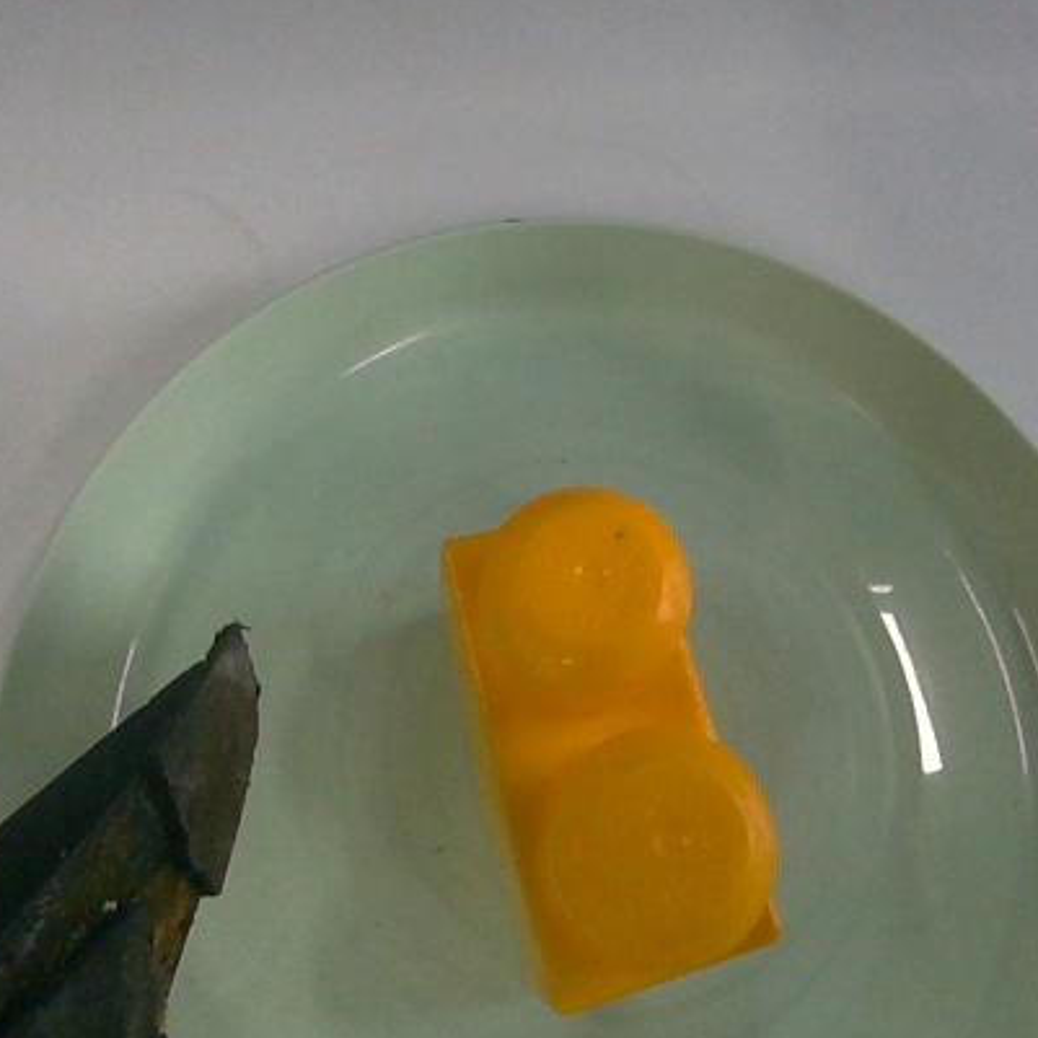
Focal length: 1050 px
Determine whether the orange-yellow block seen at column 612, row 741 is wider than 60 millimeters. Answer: No.
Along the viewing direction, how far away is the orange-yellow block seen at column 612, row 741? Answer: About 126 millimeters.
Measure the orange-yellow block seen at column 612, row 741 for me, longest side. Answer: I make the orange-yellow block seen at column 612, row 741 about 56 millimeters.
